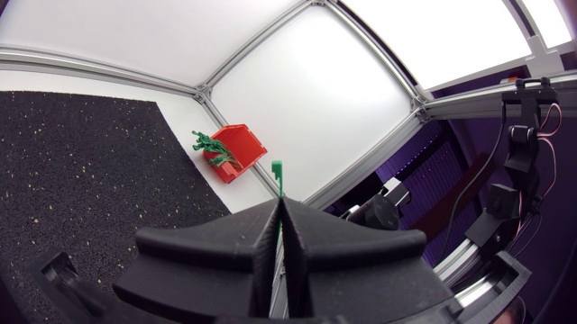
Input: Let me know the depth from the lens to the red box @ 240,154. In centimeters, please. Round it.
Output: 78 cm
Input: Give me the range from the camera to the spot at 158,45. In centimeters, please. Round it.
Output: 50 cm
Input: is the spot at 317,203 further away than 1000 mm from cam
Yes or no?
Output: no
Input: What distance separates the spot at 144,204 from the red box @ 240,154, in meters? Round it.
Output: 0.49 m
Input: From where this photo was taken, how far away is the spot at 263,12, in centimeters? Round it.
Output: 72 cm
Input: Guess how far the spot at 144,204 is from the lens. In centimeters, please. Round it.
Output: 30 cm
